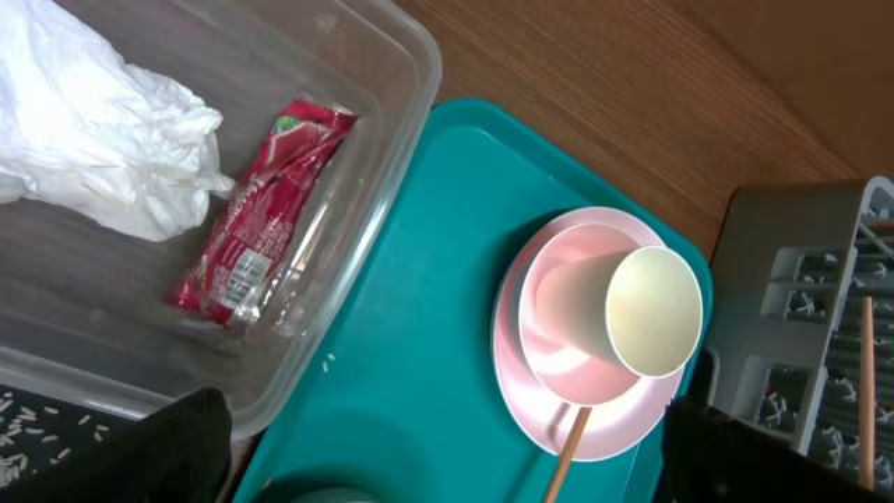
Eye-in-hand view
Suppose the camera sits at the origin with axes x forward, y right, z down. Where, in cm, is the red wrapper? [24.3, -10.7, -0.8]
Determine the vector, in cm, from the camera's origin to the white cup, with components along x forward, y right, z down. [25.4, 9.4, 2.6]
